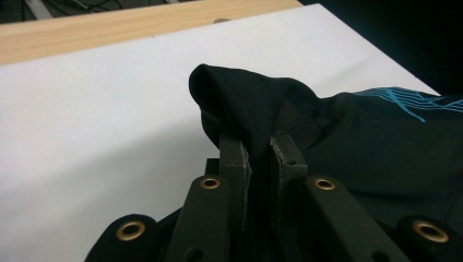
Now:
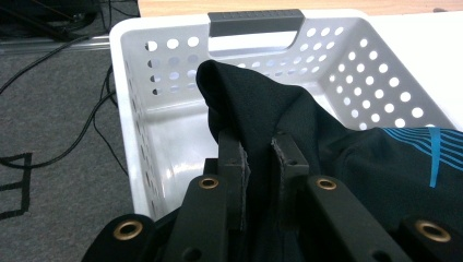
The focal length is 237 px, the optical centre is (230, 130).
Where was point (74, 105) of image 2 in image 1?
out of view
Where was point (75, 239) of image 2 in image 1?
out of view
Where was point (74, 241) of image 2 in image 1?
out of view
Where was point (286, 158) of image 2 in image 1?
on the gripper
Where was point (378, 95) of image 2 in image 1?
out of view
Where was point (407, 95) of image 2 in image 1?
out of view
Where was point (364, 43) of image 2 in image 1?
out of view
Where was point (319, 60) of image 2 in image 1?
out of view
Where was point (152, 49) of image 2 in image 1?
out of view
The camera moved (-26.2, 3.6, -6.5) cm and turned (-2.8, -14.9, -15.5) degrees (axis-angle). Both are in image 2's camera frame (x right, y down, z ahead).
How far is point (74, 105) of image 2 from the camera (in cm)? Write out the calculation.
Same point in image 1: out of view, so can't triangulate
Depth ≈ 90.7 cm
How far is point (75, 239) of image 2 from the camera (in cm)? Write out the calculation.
Same point in image 1: out of view, so can't triangulate
Depth ≈ 70.8 cm
